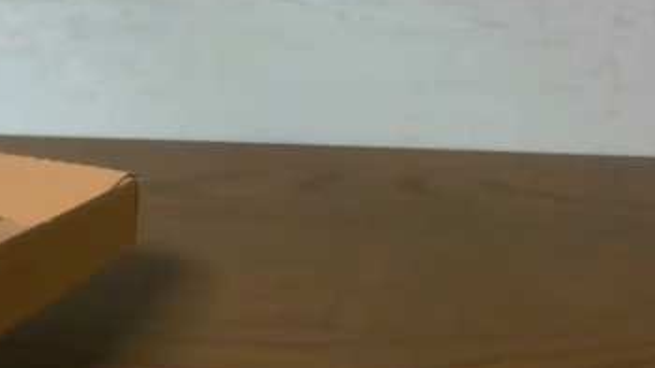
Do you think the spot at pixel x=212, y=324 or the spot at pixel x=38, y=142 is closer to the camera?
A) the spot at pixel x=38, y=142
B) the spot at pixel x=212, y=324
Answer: B
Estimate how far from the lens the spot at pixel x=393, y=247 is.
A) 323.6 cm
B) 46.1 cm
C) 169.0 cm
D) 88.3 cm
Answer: B
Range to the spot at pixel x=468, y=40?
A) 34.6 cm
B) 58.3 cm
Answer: B
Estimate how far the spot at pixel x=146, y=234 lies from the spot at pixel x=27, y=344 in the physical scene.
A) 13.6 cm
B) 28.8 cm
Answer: A
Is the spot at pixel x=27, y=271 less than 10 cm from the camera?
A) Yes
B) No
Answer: B
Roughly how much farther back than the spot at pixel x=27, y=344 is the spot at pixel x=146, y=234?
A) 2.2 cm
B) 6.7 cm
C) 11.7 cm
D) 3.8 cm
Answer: C
